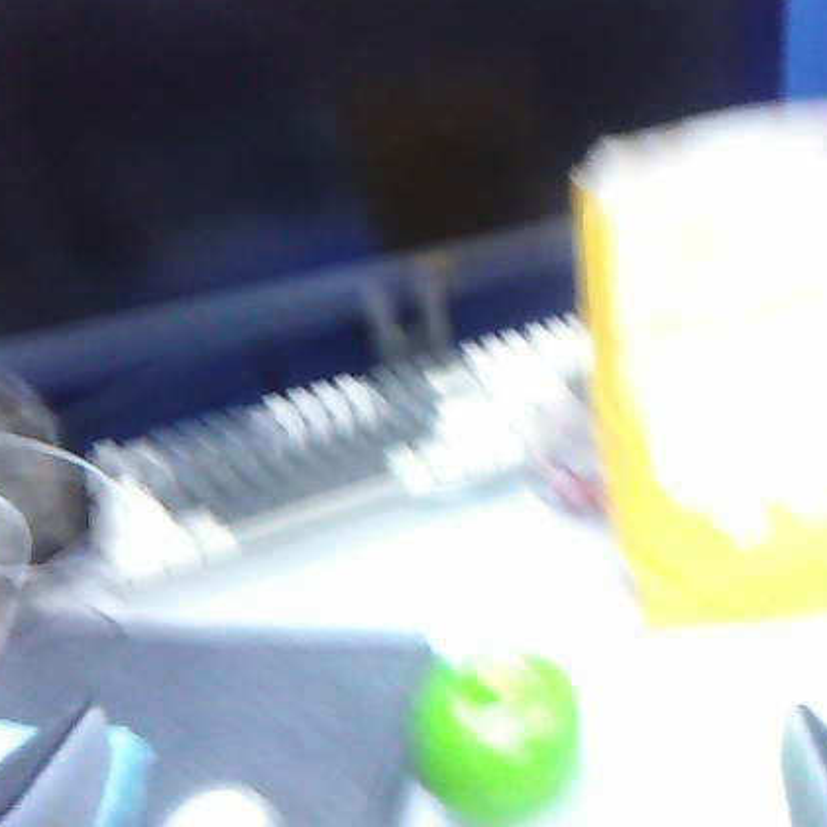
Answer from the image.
Query: Would the gripper still be short of the green apple seen at column 494, row 719 after advancing 100 mm in the direction it points?
Result: yes
